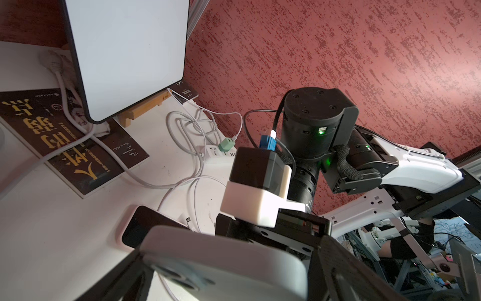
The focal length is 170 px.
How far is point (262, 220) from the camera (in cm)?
11.3
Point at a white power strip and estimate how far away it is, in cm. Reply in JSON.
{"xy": [216, 157], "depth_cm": 54.8}
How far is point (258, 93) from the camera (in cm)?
69.9
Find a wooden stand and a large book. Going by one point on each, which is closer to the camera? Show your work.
Wooden stand: pixel (154, 100), depth ~ 45.4 cm
Large book: pixel (89, 164), depth ~ 30.5 cm
Depths: 30.5 < 45.4
Closer to the camera: large book
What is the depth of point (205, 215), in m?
0.428
